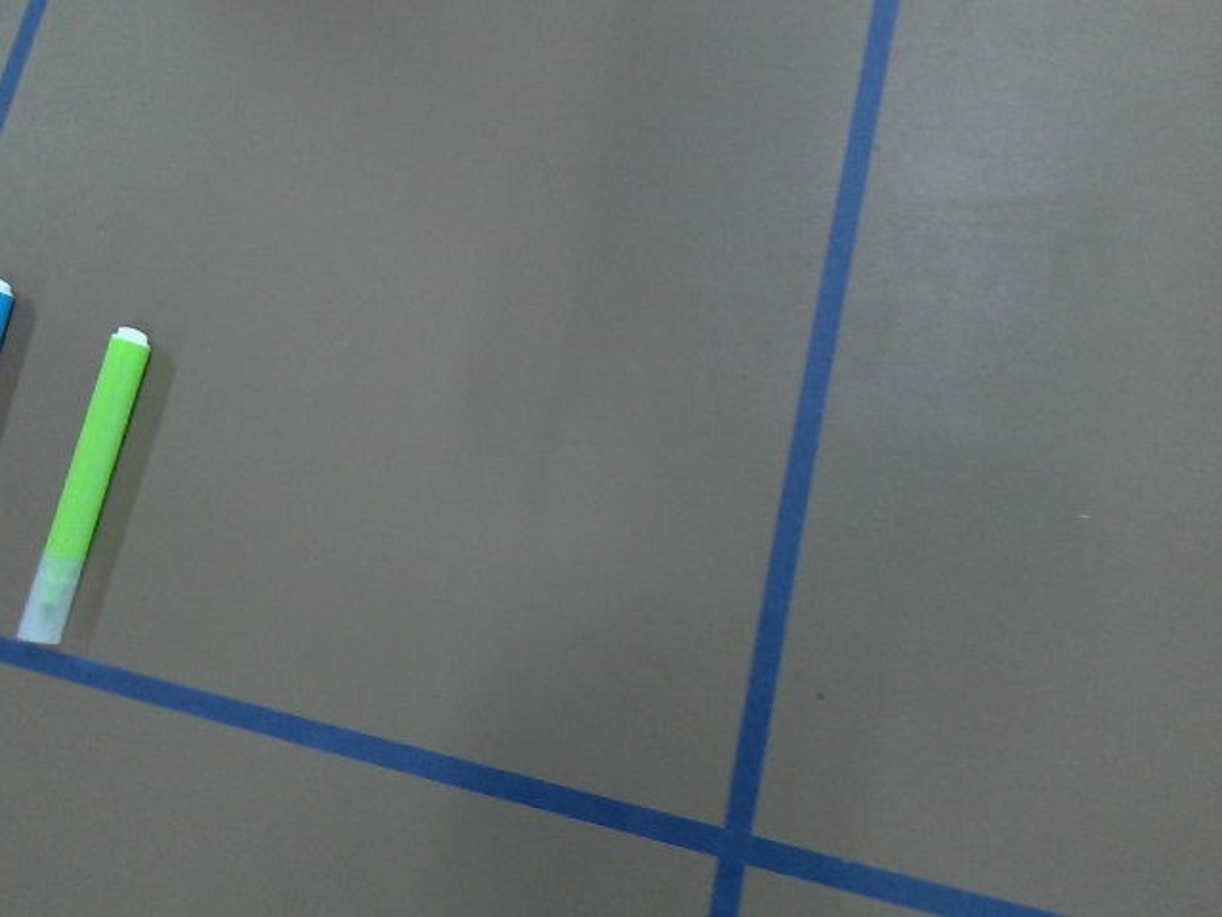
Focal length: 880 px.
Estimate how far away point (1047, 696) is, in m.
0.307
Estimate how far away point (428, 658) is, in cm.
34.2
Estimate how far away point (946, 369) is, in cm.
33.4
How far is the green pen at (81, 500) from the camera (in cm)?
36.5
